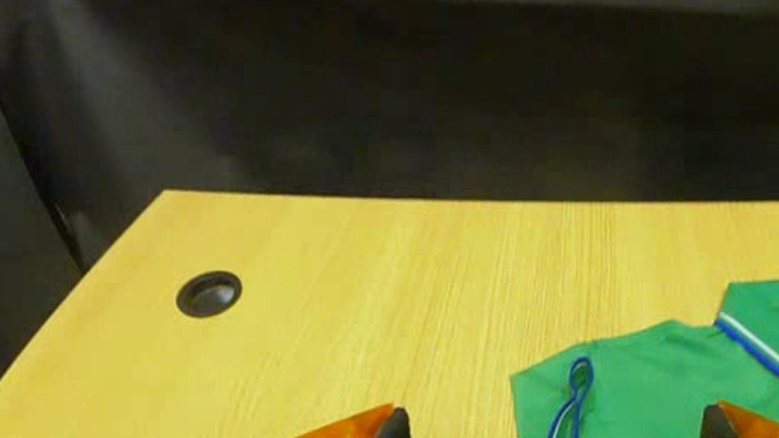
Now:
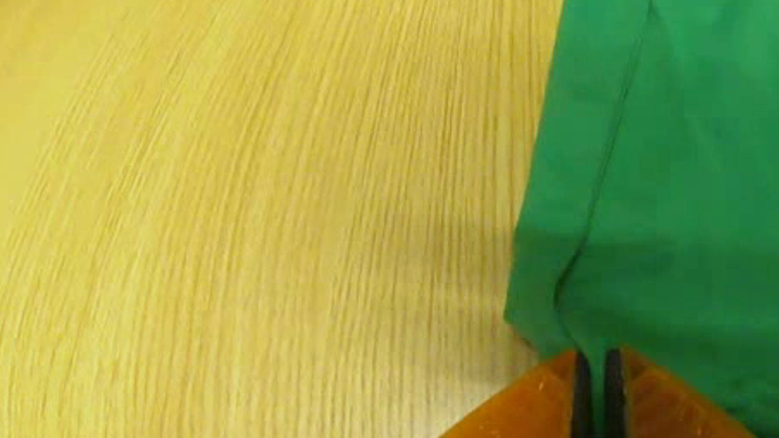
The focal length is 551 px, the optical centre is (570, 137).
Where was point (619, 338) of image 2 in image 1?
out of view
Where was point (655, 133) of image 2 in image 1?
out of view
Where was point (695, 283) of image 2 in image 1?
out of view
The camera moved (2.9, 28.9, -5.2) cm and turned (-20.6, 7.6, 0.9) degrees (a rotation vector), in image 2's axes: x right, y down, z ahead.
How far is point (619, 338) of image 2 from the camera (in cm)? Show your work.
In image 1: out of view, so can't triangulate
Depth by eye: about 14.5 cm
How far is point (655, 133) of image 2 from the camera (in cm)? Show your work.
In image 1: out of view, so can't triangulate
Depth by eye: about 18.9 cm
